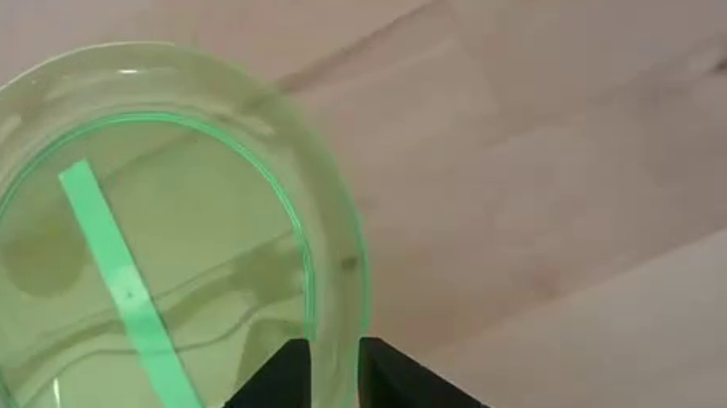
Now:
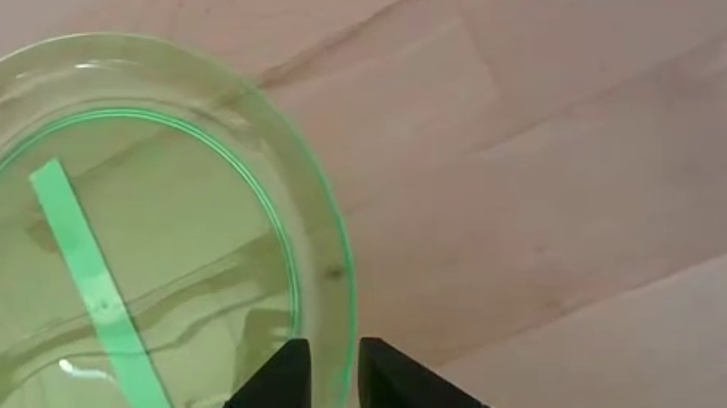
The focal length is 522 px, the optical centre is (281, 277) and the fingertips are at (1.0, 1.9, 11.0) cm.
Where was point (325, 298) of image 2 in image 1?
[340, 288]
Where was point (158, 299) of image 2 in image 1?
[182, 290]
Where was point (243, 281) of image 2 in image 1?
[264, 276]
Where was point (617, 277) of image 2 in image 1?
[599, 265]
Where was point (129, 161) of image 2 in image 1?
[155, 161]
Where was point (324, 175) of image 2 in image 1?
[341, 175]
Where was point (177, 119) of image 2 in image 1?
[202, 123]
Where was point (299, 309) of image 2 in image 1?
[314, 303]
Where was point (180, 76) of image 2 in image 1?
[207, 83]
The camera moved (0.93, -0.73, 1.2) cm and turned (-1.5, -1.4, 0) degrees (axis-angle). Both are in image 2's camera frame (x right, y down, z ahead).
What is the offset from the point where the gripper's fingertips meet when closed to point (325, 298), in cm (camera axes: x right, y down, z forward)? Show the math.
Same point in image 1: (340, 288)
Lens distortion: small
With the camera's turn undone = (340, 288) rotated by (1.5, 1.4, 0) degrees = (353, 274)
Disparity in x = 353 - 325 = 28 px
Pixels from centre = 353 - 281 = 72 px
Depth = (focal length * move right - pixels from centre * move ahead) / disparity = (522 * 0.93 - 72 * 1.2) / 28 = (485.46 - 86.4) / 28 = 399.06 / 28 = 14.3 cm
Right of the camera = (x - centre x) * depth / focal length = (325 - 281) * 14.3 / 522 = 1.2 cm
Down from the camera = (y - centre y) * depth / focal length = (298 - 277) * 14.3 / 522 = 0.6 cm
Offset = (right, down, depth) - fingertips = (1.2, 0.6, 14.3) - (1.0, 1.9, 11.0) = (0.2, -1.3, 3.3) cm
Between the fingers? no
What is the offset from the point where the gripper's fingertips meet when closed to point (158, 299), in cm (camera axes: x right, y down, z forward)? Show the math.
Same point in image 1: (182, 290)
Lens distortion: small
With the camera's turn undone = (182, 290) rotated by (1.5, 1.4, 0) degrees = (195, 276)
Disparity in x = 195 - 158 = 37 px
Pixels from centre = 195 - 281 = -86 px
Depth = (focal length * move right - pixels from centre * move ahead) / disparity = (522 * 0.93 - (-86) * 1.2) / 37 = (485.46 - (-103.2)) / 37 = 588.66 / 37 = 15.9 cm
Right of the camera = (x - centre x) * depth / focal length = (158 - 281) * 15.9 / 522 = -3.7 cm
Down from the camera = (y - centre y) * depth / focal length = (299 - 277) * 15.9 / 522 = 0.7 cm
Offset = (right, down, depth) - fingertips = (-3.7, 0.7, 15.9) - (1.0, 1.9, 11.0) = (-4.7, -1.2, 4.9) cm
Between the fingers? no
